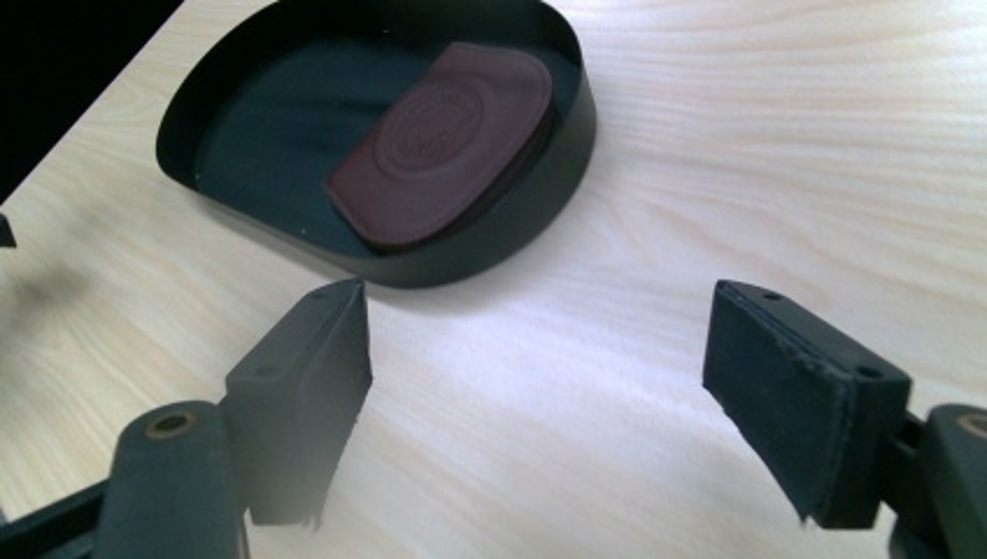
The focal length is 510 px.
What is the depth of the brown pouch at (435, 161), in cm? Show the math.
Actual size ≈ 10.8 cm
Edges: (362, 239), (534, 59)
Size in the image = √((534 − 362)² + (239 − 59)²) = 249 px
Depth = focal length × actual size ÷ size in the image = 510 × 10.8 ÷ 249 = 22.1 cm
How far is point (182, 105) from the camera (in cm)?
34.0
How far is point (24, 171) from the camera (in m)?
0.483
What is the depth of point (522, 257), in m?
0.209
